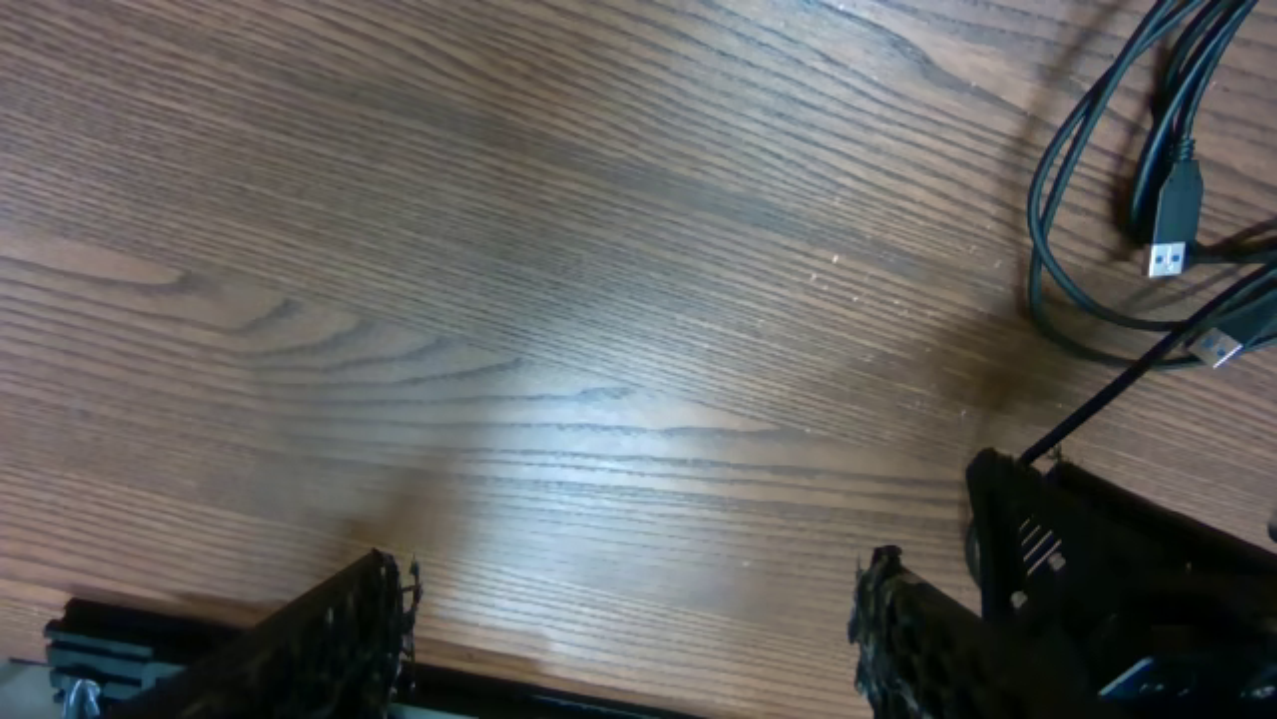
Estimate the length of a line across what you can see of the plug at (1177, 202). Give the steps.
Physical size ≈ 4.1 cm
Edge pixels: (1163, 277), (1186, 160)
Apparent size = √((1186 − 1163)² + (277 − 160)²) = 119 px
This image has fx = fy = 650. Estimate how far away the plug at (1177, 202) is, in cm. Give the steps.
Depth = focal length × physical size ÷ apparent size = 650 × 4.1 ÷ 119 = 22.4 cm
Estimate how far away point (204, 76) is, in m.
0.221
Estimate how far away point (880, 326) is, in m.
0.268
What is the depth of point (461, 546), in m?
0.323
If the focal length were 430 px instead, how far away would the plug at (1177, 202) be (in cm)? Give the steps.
Depth = focal length × physical size ÷ apparent size = 430 × 4.1 ÷ 119 = 14.8 cm
